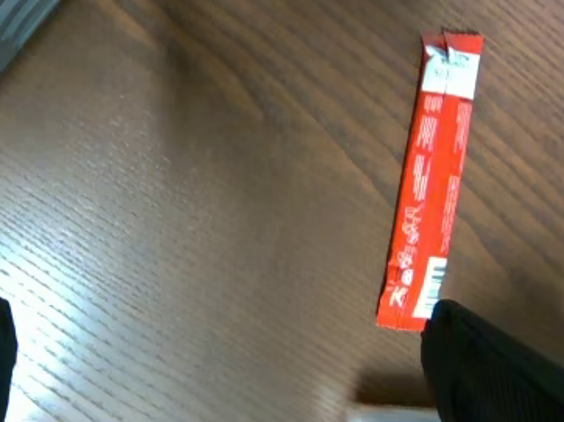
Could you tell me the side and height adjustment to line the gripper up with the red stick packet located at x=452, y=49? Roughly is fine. right: 12 centimetres, then up: 0 centimetres
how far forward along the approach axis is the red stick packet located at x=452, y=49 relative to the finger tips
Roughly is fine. approximately 19 centimetres
